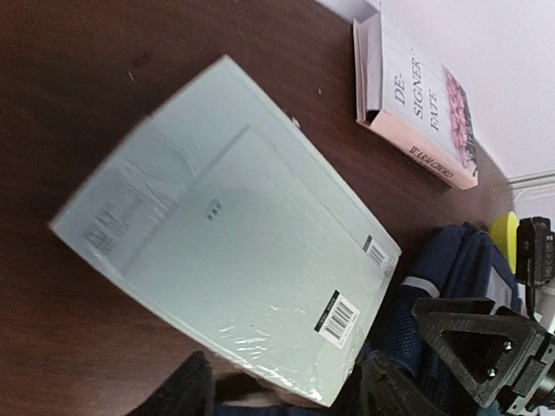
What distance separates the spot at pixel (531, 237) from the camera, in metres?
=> 0.170 metres.
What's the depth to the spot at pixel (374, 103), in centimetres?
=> 23.6 centimetres.
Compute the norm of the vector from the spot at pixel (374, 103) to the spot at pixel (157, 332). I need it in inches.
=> 9.5 inches.
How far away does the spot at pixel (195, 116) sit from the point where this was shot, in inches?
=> 6.1 inches.
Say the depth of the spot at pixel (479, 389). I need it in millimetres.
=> 141 millimetres.
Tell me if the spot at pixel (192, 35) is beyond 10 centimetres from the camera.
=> Yes.
